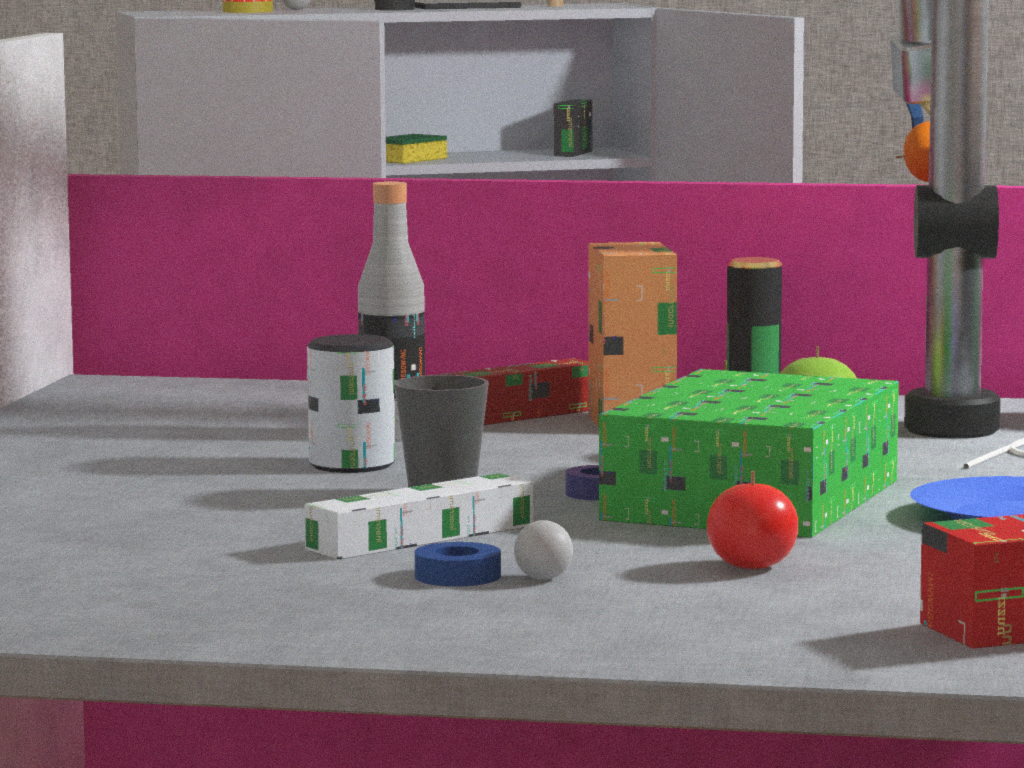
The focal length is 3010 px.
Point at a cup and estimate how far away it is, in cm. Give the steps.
Location: (441, 426)
Endpoints: (401, 433), (483, 422)
Apparent size = sqrt((483 - 401)^2 + (433 - 422)^2) = 83 px
Physical size: about 6.7 cm
Depth = focal length * physical size / apparent size = 3010 * 6.7 / 83 = 243.0 cm
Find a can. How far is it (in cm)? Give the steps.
Location: (351, 403)
Endpoints: (350, 334), (352, 472)
Apparent size = sqrt((352 - 350)^2 + (472 - 334)^2) = 138 px
Physical size: about 11.9 cm
Depth = focal length * physical size / apparent size = 3010 * 11.9 / 138 = 259.6 cm
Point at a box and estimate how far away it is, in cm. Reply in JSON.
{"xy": [741, 433], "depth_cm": 232.0}
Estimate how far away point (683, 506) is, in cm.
234.8
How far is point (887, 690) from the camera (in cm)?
187.6
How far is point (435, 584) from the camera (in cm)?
216.2
